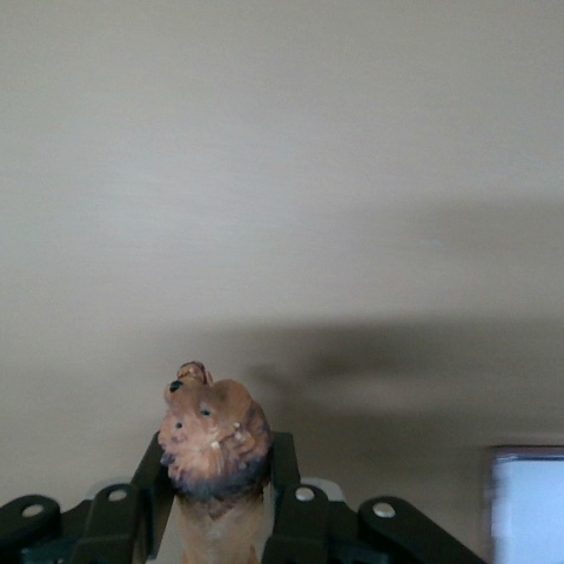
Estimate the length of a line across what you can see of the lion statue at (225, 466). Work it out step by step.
Physical size ≈ 3.0 cm
Endpoints: (161, 459), (265, 471)
Size in the image = sqrt((265 - 161)^2 + (471 - 459)^2) = 105 px
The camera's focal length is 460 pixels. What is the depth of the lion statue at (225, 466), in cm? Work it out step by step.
Distance from the camera = focal length * physical size / size in the image = 460 * 3.0 / 105 = 13.1 cm
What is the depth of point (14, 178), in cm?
25.7
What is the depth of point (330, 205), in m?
0.249
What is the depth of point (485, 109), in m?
0.242
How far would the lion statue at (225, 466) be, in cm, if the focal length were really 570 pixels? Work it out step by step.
Distance from the camera = focal length * physical size / size in the image = 570 * 3.0 / 105 = 16.3 cm
